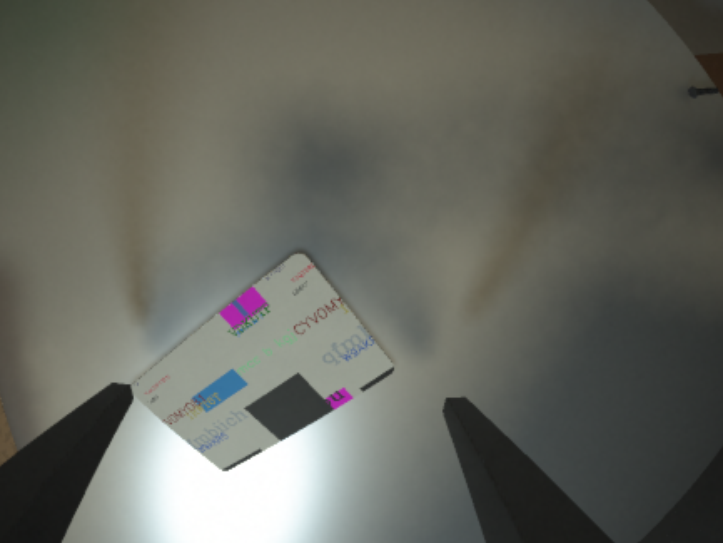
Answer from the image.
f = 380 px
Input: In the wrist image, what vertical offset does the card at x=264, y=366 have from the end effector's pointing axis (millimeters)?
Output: Up by 3 mm
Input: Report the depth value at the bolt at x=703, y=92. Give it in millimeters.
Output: 92 mm
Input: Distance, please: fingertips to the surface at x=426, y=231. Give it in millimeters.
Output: 69 mm
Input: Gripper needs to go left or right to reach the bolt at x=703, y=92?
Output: Right
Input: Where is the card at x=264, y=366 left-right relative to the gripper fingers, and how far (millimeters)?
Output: Left by 7 mm
